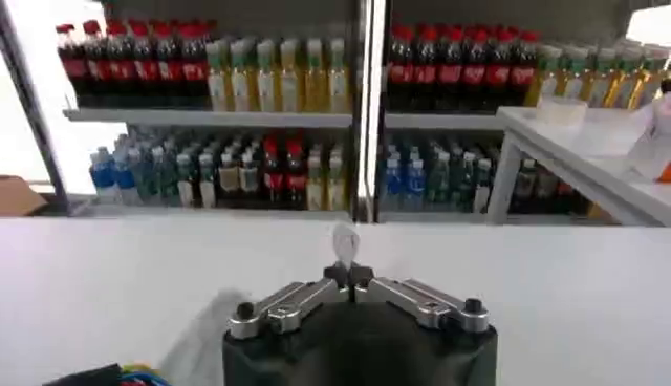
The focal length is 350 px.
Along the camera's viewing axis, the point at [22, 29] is 156.4cm out.
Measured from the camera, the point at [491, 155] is 116.3cm away.
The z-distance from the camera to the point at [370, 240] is 33.6cm.
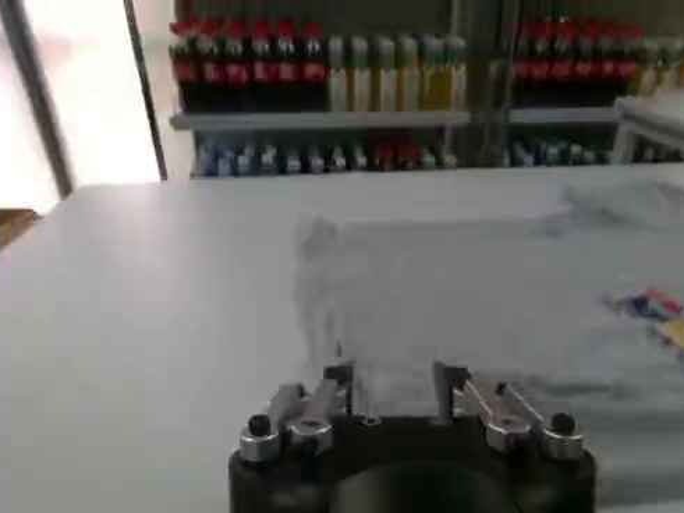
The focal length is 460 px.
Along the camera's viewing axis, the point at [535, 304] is 39.2cm out.
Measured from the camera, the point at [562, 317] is 37.3cm away.
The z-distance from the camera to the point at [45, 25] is 180.4cm.
